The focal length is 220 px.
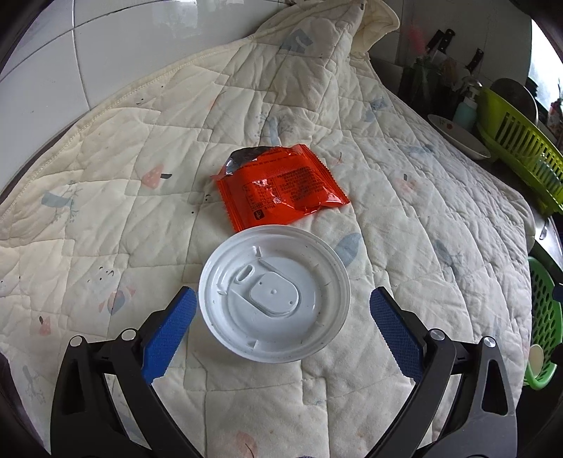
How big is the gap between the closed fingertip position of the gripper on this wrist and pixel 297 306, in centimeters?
1.8

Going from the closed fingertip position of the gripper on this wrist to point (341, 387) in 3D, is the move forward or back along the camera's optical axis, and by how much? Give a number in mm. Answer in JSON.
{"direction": "back", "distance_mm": 26}

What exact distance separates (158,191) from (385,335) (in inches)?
8.88

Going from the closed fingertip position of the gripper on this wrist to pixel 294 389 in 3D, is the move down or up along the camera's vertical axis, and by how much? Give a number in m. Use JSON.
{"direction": "down", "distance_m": 0.064}

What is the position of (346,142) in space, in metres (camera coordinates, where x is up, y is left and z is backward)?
(0.121, -0.090, -0.284)

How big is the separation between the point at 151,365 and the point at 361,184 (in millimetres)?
238

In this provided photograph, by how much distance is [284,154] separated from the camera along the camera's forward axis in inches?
7.78

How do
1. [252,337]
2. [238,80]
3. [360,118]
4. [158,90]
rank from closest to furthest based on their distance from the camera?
[252,337] → [158,90] → [238,80] → [360,118]

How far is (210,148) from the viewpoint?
225mm

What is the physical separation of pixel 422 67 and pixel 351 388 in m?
0.728

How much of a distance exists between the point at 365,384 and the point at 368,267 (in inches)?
3.55

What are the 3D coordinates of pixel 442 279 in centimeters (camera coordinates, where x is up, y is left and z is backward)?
(-4.6, -14.2, -15.2)

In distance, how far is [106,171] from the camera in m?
0.159

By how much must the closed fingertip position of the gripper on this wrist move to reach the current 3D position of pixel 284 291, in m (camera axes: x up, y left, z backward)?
(-0.006, -0.001, -0.006)

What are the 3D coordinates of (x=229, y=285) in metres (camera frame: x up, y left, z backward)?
(-0.037, 0.035, -0.134)

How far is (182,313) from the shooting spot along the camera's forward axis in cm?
9.6

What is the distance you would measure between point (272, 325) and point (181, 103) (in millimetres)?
238

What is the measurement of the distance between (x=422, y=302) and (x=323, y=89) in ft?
0.874

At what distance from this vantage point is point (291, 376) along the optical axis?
0.111 meters

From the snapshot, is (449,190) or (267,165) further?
(449,190)

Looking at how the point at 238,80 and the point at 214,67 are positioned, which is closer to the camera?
the point at 214,67

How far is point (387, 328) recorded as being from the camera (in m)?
0.088

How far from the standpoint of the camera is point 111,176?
0.544 feet

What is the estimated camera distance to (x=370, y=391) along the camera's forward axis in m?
0.101

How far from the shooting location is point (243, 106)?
237mm

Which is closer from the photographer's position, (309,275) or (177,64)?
(309,275)

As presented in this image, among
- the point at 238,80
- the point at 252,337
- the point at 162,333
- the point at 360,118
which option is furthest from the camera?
the point at 360,118
